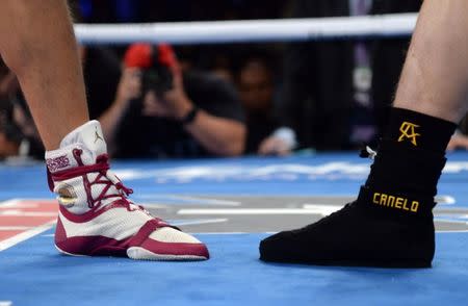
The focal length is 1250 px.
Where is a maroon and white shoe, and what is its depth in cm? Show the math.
Position in the image: (106, 206)
Edge pixels: (46, 152), (206, 258)
Size in pixels = sqrt((206 - 46)^2 + (258 - 152)^2) = 192 px
True size: about 32.5 cm
Distance from the camera = focal length * true size / size in pixels = 1250 * 32.5 / 192 = 211.6 cm
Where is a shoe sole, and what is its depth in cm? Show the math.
Position in the image: (356, 262)
Edge pixels: (260, 258), (431, 264)
Size in pixels = sqrt((431 - 260)^2 + (264 - 258)^2) = 171 px
True size: about 26.8 cm
Distance from the camera = focal length * true size / size in pixels = 1250 * 26.8 / 171 = 195.9 cm
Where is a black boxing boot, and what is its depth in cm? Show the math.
Position in the image: (379, 206)
Edge pixels: (318, 264), (453, 129)
Size in pixels = sqrt((453 - 318)^2 + (264 - 129)^2) = 191 px
True size: about 30.0 cm
Distance from the camera = focal length * true size / size in pixels = 1250 * 30.0 / 191 = 196.3 cm
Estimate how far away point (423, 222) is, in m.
1.97
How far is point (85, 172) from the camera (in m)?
2.12
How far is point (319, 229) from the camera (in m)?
2.02
